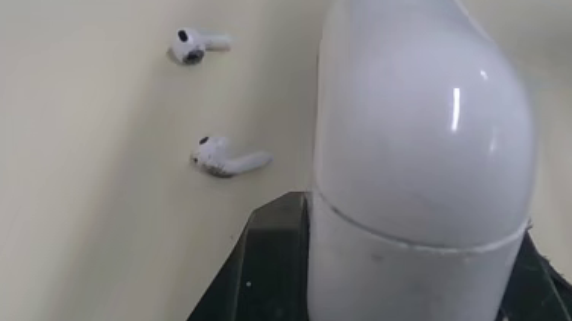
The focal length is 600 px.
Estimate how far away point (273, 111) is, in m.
0.267
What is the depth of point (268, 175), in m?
0.241
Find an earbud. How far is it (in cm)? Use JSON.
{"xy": [209, 154], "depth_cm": 23.5}
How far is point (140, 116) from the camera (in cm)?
25.3
